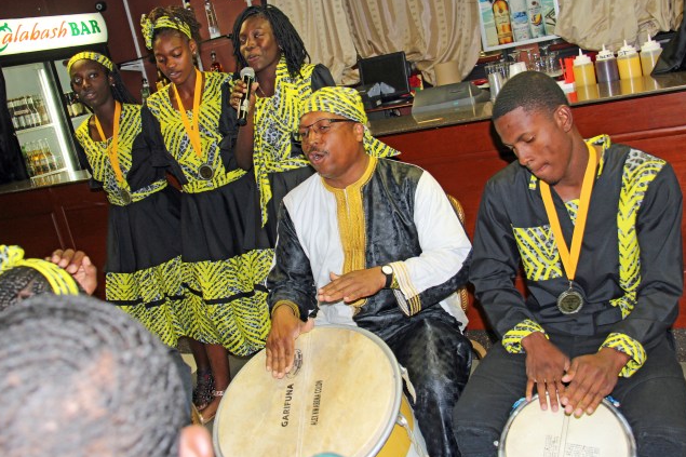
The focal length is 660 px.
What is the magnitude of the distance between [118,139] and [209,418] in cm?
153

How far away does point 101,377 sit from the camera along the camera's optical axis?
27.5 inches

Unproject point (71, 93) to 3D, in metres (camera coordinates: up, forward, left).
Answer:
(1.51, 7.31, 3.03)

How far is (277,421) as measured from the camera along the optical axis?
1.88 m

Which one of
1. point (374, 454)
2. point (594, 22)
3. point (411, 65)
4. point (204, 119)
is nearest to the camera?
point (374, 454)

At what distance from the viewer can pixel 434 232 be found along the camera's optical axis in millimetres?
2393

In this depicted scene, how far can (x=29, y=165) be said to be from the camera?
6999 millimetres

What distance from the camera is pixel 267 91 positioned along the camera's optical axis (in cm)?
314

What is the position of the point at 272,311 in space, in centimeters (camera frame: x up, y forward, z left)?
(-31, 244, 26)

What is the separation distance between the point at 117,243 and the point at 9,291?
2.00 m

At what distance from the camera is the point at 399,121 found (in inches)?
148

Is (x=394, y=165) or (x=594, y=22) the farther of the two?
(x=594, y=22)

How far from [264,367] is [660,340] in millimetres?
1233

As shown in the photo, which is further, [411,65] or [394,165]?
[411,65]

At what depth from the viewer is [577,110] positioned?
296 cm

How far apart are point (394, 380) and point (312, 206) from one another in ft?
3.14

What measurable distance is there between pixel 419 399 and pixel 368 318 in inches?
15.8

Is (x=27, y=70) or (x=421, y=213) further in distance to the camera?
(x=27, y=70)

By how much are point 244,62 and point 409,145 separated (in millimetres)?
923

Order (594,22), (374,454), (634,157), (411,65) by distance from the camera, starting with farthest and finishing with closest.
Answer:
(411,65) > (594,22) > (634,157) > (374,454)

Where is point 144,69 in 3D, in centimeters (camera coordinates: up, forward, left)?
(191, 787, 239)

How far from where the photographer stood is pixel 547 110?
6.97ft

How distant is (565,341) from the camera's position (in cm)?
217
